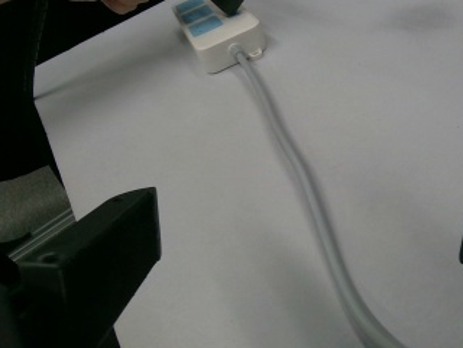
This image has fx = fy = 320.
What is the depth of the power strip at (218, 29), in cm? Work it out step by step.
Real span ≈ 6.9 cm
Opposite edges: (189, 40), (255, 17)
Span in the image = √((255 − 189)² + (40 − 17)²) = 70 px
Depth = focal length × real span / span in the image = 320 × 6.9 / 70 = 31.5 cm
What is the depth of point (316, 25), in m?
0.33
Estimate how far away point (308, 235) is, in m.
0.18
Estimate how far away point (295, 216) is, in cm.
19.4
